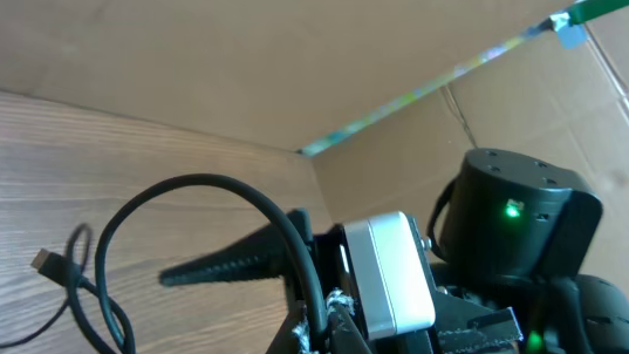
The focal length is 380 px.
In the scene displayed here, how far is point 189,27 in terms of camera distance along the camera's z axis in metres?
0.53

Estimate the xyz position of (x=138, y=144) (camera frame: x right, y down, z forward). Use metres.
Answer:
(-0.305, -0.056, 0.669)

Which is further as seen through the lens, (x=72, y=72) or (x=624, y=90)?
(x=624, y=90)

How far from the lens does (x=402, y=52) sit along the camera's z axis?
0.77 meters

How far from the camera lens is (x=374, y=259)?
0.436ft

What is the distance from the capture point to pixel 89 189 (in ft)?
1.84

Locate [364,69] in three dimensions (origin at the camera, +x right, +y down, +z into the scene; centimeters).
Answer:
(10.5, -22.3, 79.4)

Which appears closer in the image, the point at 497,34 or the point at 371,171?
the point at 497,34

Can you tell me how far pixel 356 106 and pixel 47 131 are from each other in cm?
64.3

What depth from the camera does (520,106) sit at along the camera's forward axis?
2.878ft

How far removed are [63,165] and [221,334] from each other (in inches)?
14.01

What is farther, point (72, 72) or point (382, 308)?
point (72, 72)

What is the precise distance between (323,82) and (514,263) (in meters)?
0.65

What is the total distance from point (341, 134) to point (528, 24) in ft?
1.73

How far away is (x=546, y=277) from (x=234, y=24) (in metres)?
0.51

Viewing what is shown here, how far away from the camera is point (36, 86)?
0.54 metres

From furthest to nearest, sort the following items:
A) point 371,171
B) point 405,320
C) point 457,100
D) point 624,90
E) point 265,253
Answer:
point 371,171 > point 457,100 > point 624,90 > point 265,253 > point 405,320

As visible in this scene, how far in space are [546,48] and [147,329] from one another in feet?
3.21

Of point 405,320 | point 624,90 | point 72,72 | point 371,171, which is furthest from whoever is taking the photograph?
point 371,171

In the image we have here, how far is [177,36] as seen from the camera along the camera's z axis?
1.785ft

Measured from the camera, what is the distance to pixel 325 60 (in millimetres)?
716

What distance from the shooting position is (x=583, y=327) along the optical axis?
0.19 metres

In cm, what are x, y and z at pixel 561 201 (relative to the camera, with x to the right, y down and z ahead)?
(12.3, 1.2, 18.4)
